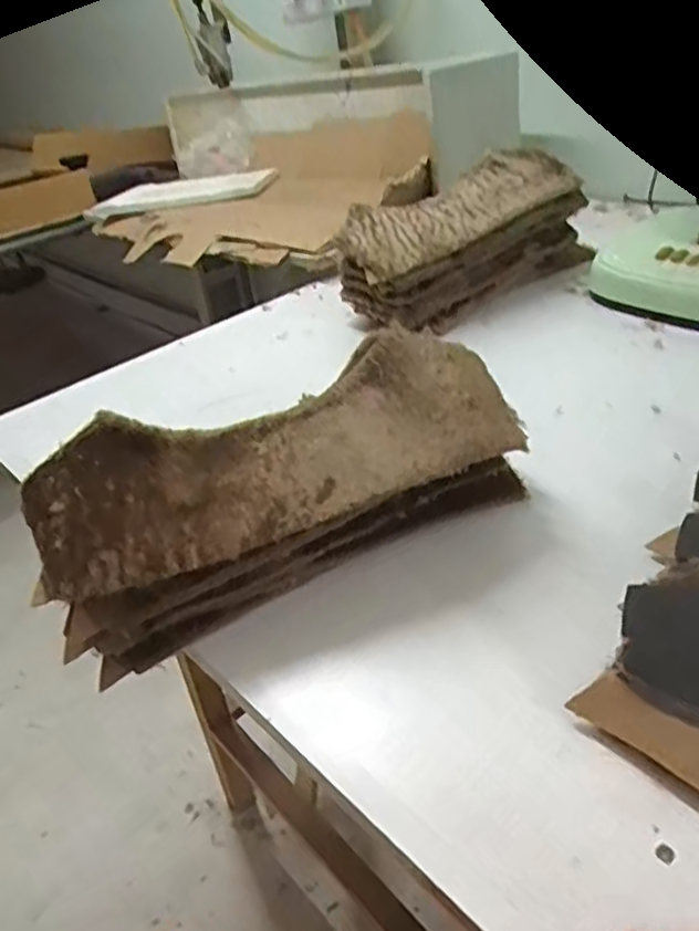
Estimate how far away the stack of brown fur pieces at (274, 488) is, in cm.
52.2
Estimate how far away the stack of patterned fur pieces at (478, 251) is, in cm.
91.7
